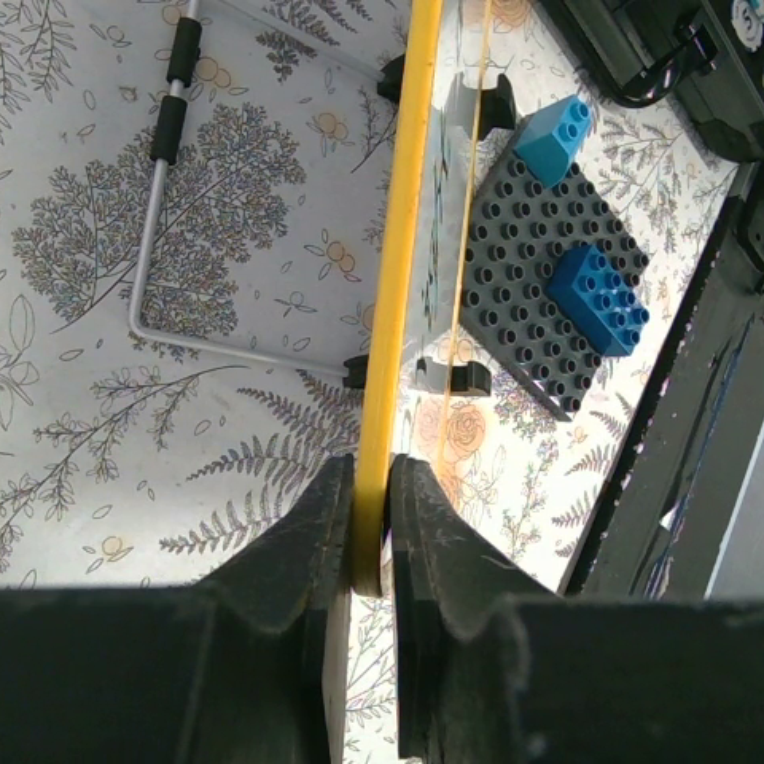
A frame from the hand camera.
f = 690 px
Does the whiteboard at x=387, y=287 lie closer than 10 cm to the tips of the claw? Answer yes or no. Yes
